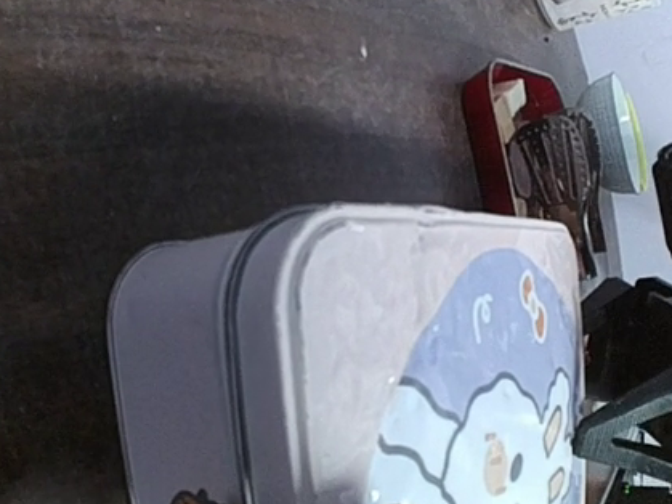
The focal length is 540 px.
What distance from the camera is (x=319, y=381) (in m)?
0.084

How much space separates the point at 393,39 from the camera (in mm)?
237

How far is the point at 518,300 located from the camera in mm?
153

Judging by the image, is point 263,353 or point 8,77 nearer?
point 263,353

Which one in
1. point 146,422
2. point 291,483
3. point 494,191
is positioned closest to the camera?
point 291,483

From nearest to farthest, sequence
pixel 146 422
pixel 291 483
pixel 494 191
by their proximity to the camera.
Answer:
1. pixel 291 483
2. pixel 146 422
3. pixel 494 191

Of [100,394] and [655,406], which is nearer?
[100,394]

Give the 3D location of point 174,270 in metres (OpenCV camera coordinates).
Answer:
(-0.030, 0.003, 0.097)

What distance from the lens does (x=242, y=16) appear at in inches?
6.47

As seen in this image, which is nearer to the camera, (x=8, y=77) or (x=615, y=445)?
(x=8, y=77)

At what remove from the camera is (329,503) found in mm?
82

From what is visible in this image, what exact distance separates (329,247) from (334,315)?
0.037 ft

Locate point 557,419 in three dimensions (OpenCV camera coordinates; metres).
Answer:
(0.078, 0.058, 0.173)

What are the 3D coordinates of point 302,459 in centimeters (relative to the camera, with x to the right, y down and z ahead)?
(-0.5, 3.2, 7.9)

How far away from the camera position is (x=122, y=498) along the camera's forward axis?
116mm

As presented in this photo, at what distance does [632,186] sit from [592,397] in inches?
9.29

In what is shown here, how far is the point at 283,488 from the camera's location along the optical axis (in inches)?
3.10

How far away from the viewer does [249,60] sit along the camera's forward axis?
0.542 ft

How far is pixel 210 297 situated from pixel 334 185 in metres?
0.109

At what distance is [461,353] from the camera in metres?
0.121

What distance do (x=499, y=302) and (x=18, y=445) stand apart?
0.407 feet

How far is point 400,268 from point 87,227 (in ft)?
0.238
